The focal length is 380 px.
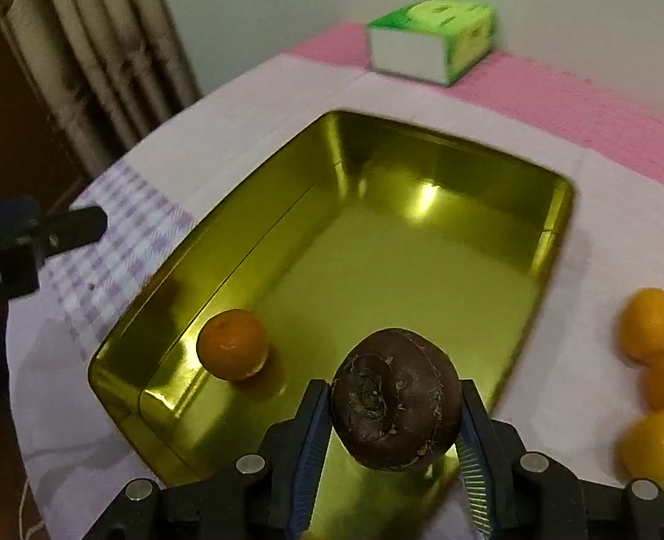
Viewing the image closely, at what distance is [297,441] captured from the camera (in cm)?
8.6

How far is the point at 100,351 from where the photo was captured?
0.547 feet

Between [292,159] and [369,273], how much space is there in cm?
9.0

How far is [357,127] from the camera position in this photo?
9.70 inches

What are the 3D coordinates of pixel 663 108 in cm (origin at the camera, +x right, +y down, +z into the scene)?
(33.2, -18.0, 26.0)

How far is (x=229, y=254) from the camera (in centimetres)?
22.9

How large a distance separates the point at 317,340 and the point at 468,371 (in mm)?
79

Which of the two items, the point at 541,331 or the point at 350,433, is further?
the point at 541,331

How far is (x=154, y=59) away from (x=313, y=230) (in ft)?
3.23

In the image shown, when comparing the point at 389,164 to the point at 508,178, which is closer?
the point at 508,178

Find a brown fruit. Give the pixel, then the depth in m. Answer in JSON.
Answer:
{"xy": [396, 400], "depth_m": 0.094}

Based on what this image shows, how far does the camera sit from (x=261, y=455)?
82 millimetres

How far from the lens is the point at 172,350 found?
214 mm

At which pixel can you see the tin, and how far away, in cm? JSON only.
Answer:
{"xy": [244, 256], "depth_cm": 24.0}

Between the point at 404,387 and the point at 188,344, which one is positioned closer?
the point at 404,387

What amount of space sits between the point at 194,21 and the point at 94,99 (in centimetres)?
33.4

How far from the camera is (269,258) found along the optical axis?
0.24 m

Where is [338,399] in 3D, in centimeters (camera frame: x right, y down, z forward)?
(0.1, 3.7, 10.6)

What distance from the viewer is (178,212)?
0.29m
